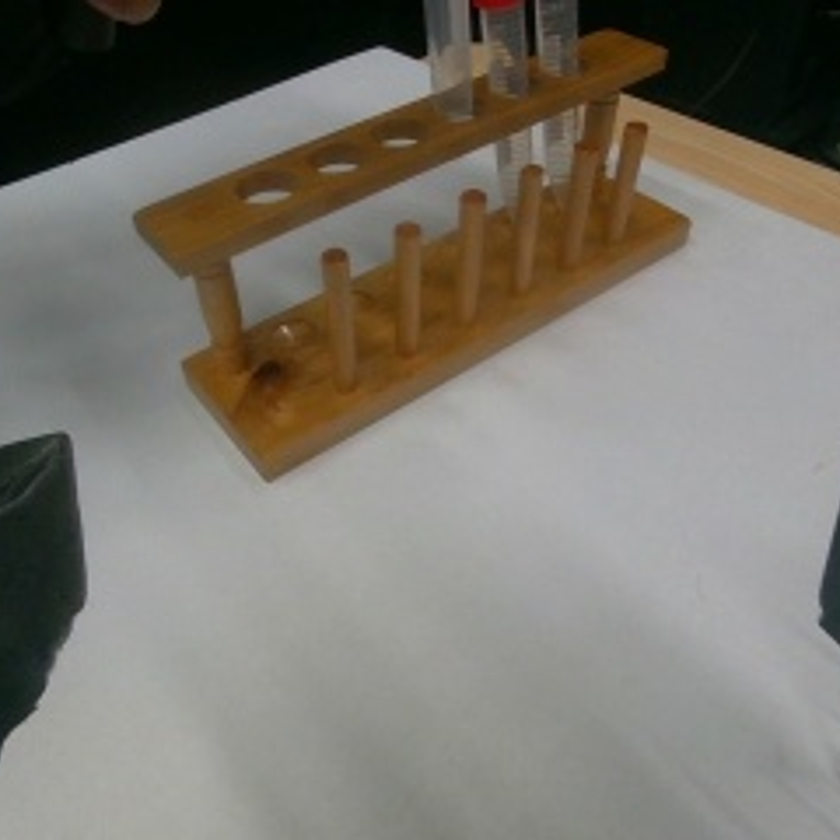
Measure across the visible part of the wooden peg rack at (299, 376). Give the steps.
Physical size ≈ 19.2 cm
Edge pixels: (210, 341), (634, 176)
Size in the image = √((634 - 210)² + (341 - 176)²) = 455 px
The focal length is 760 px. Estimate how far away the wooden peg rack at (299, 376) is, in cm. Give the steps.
Depth = focal length × physical size / size in the image = 760 × 19.2 / 455 = 32.1 cm
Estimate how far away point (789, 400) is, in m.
0.297
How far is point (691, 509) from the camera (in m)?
0.265
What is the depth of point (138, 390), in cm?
32.4
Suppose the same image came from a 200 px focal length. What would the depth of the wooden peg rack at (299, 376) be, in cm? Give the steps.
Depth = focal length × physical size / size in the image = 200 × 19.2 / 455 = 8.4 cm
